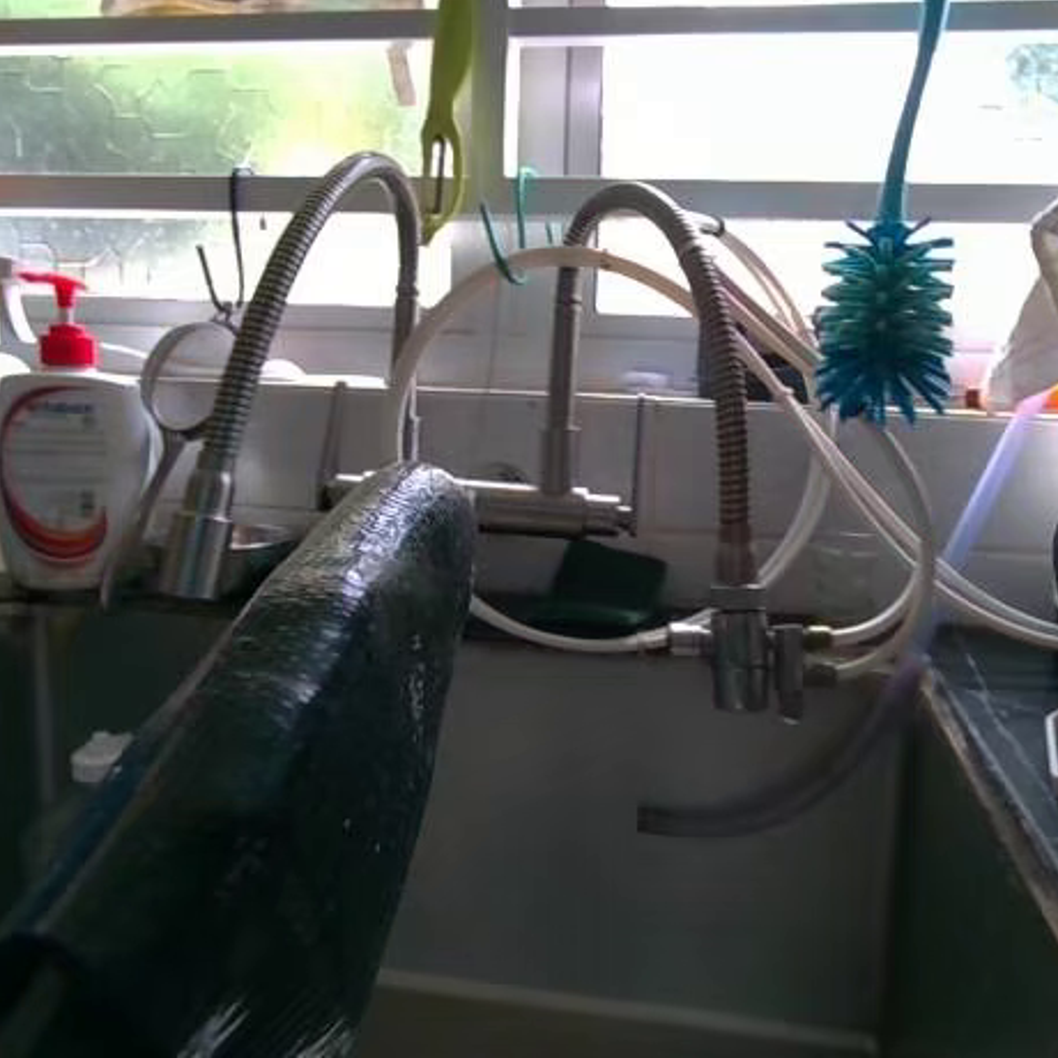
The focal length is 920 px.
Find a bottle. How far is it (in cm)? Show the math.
Position in the image: (72, 424)
Opposite edges: (75, 281), (75, 587)
Span in the image = 587 - 281 = 306 px
Real span ~ 19.3 cm
Depth = focal length * real span / span in the image = 920 * 19.3 / 306 = 58.0 cm
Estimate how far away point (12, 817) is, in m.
0.552
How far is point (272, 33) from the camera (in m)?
0.605
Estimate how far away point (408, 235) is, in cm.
51.7
